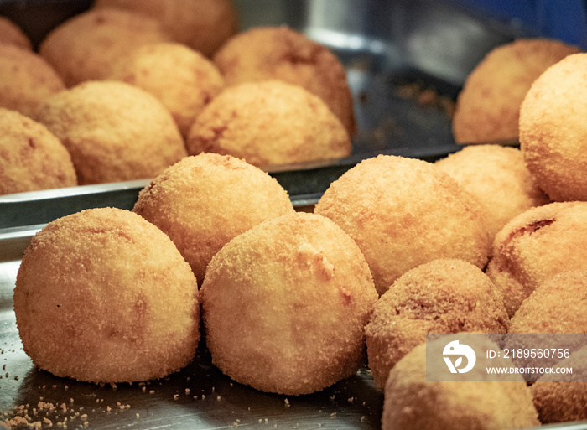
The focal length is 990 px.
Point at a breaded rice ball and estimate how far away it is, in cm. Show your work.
Location: (106, 300)
Opposite edges: (23, 261), (197, 340)
Size in pixels = √((197 - 23)² + (340 - 261)²) = 191 px
Actual size ≈ 8.4 cm
Depth = focal length · actual size / size in pixels = 990 · 8.4 / 191 = 43.5 cm
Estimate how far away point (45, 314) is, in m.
0.43
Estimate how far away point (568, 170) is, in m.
0.49
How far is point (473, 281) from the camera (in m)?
0.42
